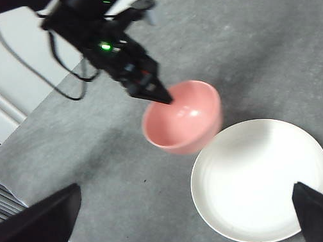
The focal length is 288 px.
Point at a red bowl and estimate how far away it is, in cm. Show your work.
Location: (182, 125)
Edge pixels: (153, 144), (217, 93)
Span in pixels = √((217 - 153)² + (144 - 93)²) = 82 px
Physical span ≈ 12.8 cm
Distance = focal length · physical span / span in pixels = 288 · 12.8 / 82 = 45.0 cm
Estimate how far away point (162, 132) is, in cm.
48.5
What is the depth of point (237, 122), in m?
0.527
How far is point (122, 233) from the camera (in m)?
0.480
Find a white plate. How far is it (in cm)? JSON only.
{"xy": [261, 181], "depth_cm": 43.7}
